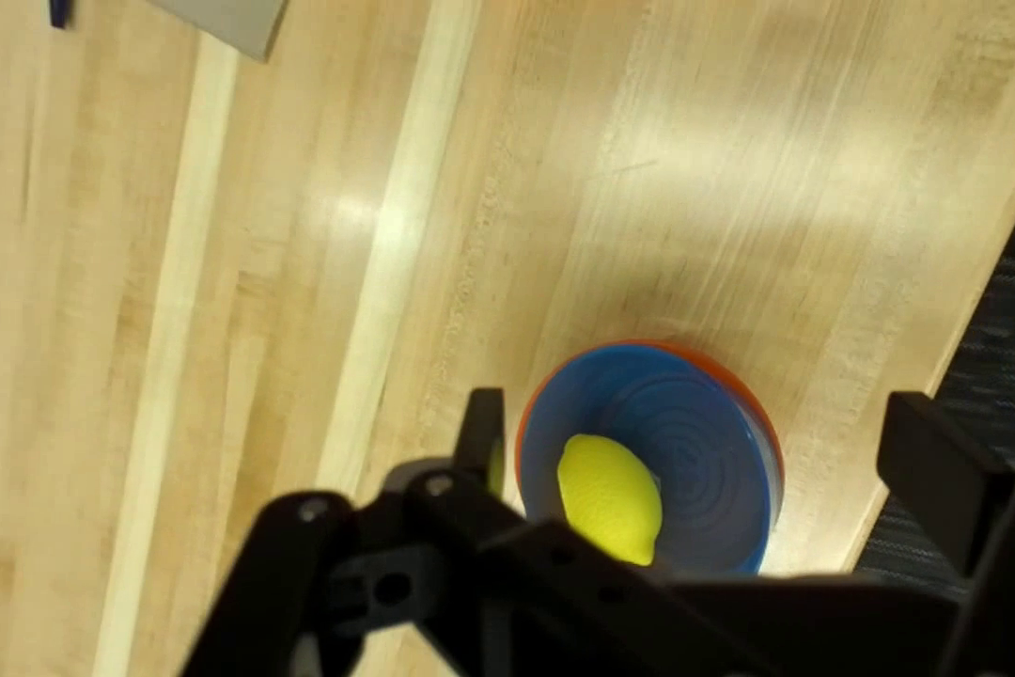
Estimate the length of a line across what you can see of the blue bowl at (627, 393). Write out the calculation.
Real size ≈ 11.4 cm
Opposite edges: (530, 408), (777, 506)
Size in the image = sqrt((777 - 530)^2 + (506 - 408)^2) = 266 px
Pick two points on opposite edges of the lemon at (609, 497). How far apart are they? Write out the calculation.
Real size ≈ 4.7 cm
Opposite edges: (560, 484), (662, 512)
Size in the image = sqrt((662 - 560)^2 + (512 - 484)^2) = 106 px
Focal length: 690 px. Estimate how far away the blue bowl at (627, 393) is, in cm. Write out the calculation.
Distance = focal length * real size / size in the image = 690 * 11.4 / 266 = 29.6 cm
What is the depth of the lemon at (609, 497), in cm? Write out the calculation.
Distance = focal length * real size / size in the image = 690 * 4.7 / 106 = 30.6 cm
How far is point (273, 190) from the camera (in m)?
0.395
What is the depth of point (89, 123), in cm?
42.3
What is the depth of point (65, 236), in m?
0.442
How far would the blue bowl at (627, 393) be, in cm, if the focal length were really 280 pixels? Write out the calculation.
Distance = focal length * real size / size in the image = 280 * 11.4 / 266 = 12.0 cm
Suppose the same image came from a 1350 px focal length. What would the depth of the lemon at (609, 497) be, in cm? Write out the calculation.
Distance = focal length * real size / size in the image = 1350 * 4.7 / 106 = 59.9 cm
